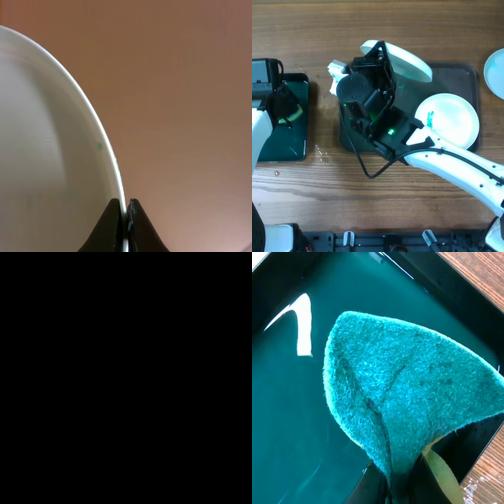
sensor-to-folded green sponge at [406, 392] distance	8 cm.
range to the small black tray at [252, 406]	18 cm.
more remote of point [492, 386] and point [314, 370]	Point [314, 370].
